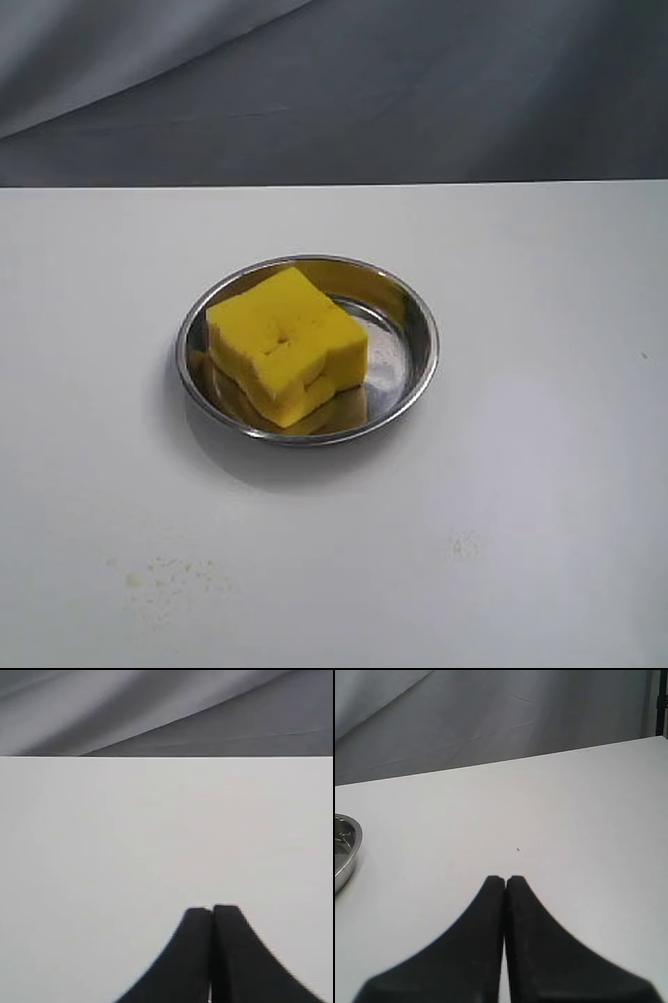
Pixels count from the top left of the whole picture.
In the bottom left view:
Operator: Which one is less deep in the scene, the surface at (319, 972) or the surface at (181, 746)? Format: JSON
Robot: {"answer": "surface at (319, 972)"}
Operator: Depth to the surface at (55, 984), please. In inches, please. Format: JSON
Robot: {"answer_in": 13.5}
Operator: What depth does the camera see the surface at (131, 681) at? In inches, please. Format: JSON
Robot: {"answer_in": 41.2}
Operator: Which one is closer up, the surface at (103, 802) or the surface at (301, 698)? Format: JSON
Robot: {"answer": "surface at (103, 802)"}
